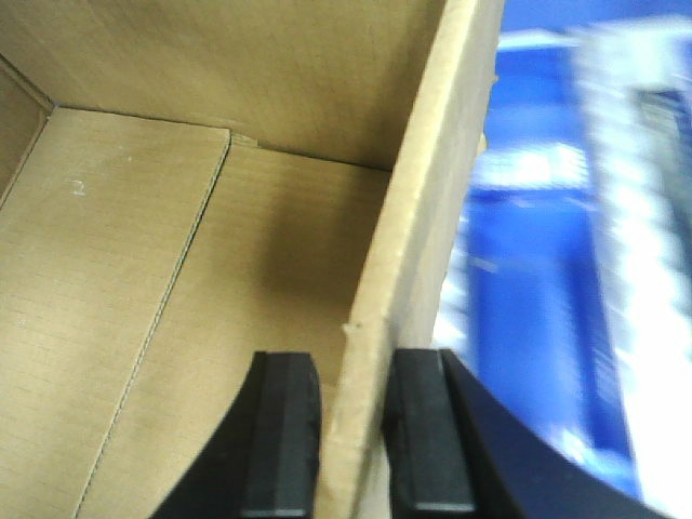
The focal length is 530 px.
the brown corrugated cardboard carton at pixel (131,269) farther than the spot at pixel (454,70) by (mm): 205
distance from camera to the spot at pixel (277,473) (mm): 77
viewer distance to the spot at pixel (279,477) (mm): 76
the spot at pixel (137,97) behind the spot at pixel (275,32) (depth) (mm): 104
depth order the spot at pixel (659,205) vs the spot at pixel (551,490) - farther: spot at pixel (659,205)
